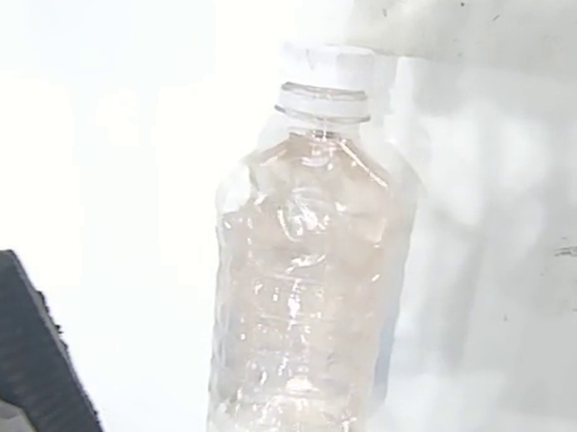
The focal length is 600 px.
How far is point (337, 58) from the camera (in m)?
0.178
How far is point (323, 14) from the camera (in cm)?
21.1
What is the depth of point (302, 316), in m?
0.201
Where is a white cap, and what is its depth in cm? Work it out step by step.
Pixel: (339, 67)
Opposite edges: (281, 62), (372, 70)
Apparent span = √((372 − 281)² + (70 − 62)²) = 91 px
Real span ≈ 2.8 cm
Depth = focal length × real span ÷ apparent span = 600 × 2.8 ÷ 91 = 18.5 cm
